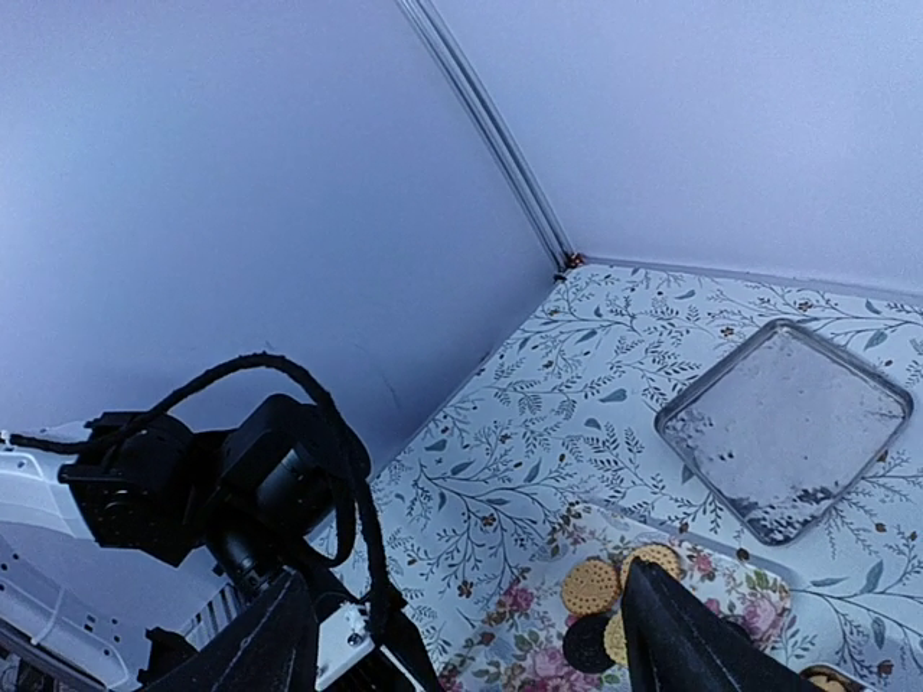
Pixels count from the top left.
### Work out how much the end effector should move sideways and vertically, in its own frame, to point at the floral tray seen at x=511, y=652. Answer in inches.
Shift 1.5 in to the right and 11.2 in down.

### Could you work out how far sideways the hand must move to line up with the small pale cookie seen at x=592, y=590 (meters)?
It's 0.099 m to the right.

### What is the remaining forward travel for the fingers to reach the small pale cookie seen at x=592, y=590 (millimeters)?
The small pale cookie seen at x=592, y=590: 163 mm.

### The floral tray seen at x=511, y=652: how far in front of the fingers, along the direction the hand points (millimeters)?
About 142 mm.

